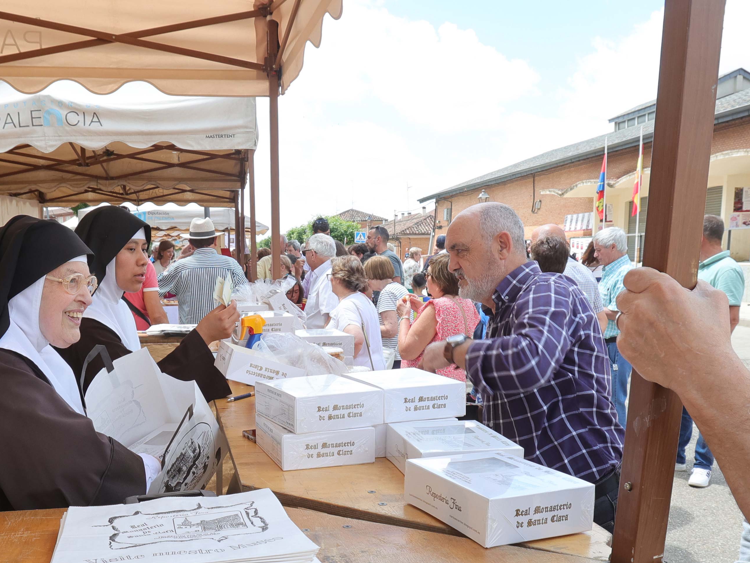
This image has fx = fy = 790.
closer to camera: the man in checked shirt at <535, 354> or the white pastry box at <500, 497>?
the white pastry box

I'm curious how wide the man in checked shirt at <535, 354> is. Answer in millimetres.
429mm

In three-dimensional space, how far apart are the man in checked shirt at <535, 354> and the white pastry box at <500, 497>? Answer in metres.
0.713m

